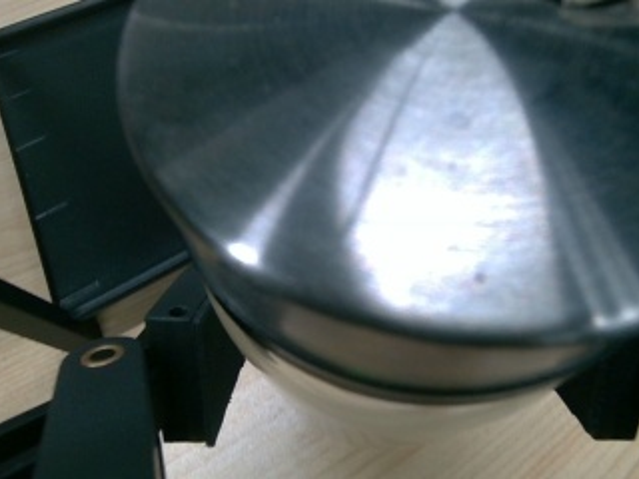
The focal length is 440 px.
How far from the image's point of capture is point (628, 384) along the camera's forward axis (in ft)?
0.230

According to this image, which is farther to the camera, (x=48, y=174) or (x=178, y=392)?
(x=48, y=174)

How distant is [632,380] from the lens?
0.229ft

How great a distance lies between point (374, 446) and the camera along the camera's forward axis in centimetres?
16.4

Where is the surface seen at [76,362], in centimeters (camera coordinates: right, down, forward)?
(-3.7, 1.9, 6.7)

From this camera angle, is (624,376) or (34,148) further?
(34,148)

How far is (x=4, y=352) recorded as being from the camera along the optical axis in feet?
0.656

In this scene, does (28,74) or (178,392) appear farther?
(28,74)

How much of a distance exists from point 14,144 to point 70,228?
0.216 ft

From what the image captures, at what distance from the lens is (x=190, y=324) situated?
73 millimetres

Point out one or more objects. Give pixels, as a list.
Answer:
- steel-lidded jar [432,200]

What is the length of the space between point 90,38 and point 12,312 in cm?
19.0

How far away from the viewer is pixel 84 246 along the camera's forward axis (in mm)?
201

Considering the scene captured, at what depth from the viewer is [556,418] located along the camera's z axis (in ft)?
0.531

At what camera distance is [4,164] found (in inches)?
9.25

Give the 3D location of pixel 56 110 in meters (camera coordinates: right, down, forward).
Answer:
(-0.142, -0.070, 0.239)

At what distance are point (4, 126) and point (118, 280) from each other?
12.2 centimetres

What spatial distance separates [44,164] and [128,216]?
0.058 meters
